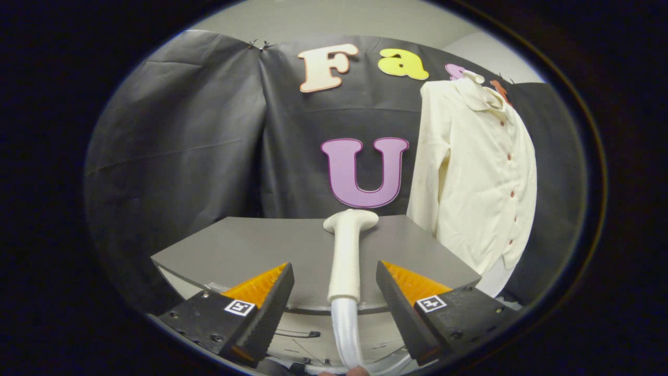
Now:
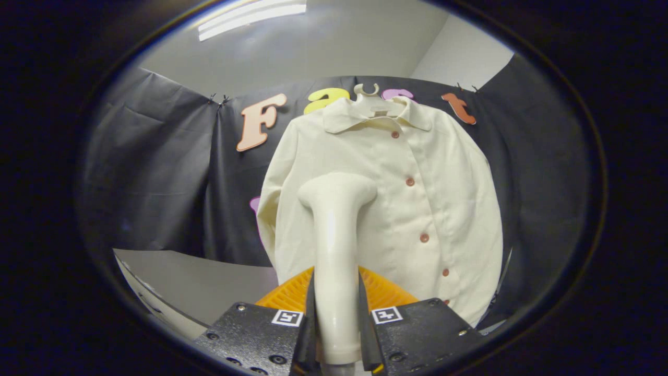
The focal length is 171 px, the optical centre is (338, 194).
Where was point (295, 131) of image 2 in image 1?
[443, 98]
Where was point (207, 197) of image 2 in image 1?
[265, 141]
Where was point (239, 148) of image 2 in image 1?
[303, 89]
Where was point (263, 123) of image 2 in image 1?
[333, 68]
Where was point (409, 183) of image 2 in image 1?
[508, 158]
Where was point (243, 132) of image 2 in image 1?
[307, 74]
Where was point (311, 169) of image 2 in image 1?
[467, 135]
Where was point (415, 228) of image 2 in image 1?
[509, 187]
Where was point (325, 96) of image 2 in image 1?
[397, 55]
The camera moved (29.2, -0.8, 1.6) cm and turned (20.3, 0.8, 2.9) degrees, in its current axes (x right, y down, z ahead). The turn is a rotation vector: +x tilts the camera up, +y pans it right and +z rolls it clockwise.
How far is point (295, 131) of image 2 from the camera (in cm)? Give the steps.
Same point in image 1: (443, 98)
Lens distortion: too large to triangulate
Estimated depth ≈ 30.9 cm
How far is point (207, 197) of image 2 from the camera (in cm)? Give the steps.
Same point in image 1: (265, 141)
Lens distortion: too large to triangulate
Estimated depth ≈ 58.5 cm
